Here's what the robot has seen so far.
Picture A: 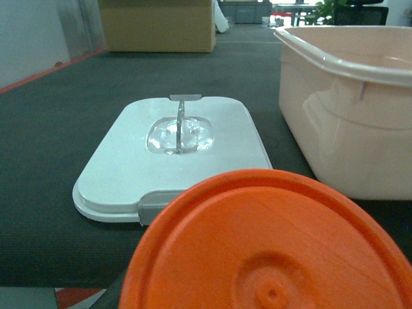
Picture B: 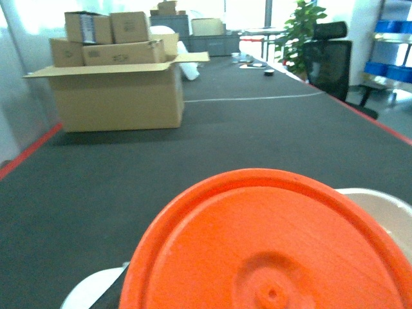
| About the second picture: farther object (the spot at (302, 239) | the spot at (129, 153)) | The spot at (129, 153). |
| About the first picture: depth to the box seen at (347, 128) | 23.2cm. |
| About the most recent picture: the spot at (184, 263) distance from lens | 7.4cm. |
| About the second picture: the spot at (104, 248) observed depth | 50.6cm. |
